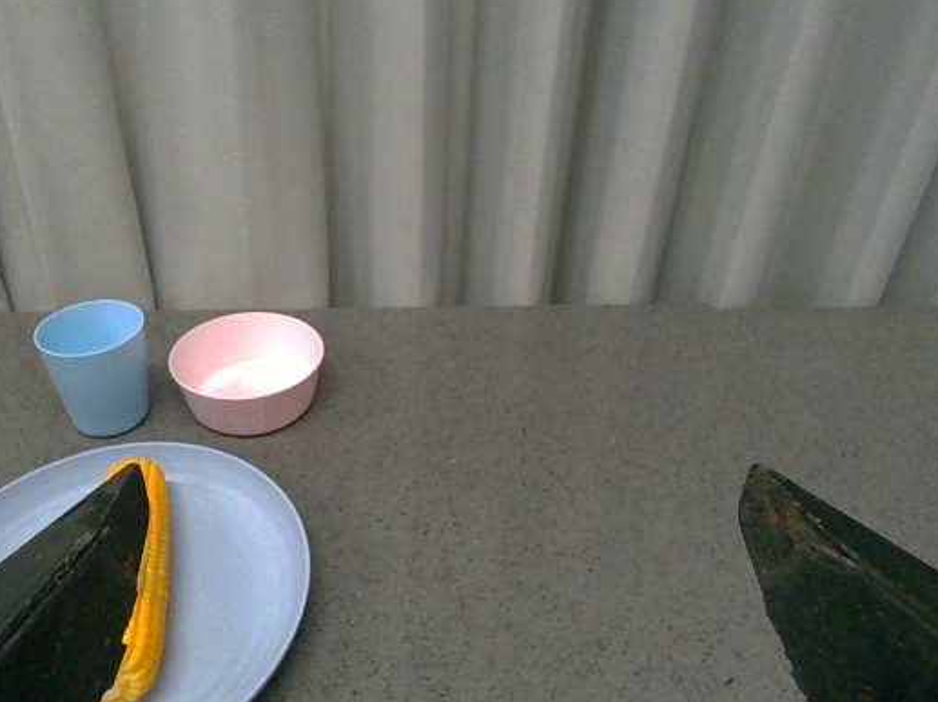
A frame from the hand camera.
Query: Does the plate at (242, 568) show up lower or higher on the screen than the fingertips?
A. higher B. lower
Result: B.
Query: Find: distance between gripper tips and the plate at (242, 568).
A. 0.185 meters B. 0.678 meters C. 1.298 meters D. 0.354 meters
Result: D.
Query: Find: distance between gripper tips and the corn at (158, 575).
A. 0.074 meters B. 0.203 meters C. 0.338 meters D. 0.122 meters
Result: C.
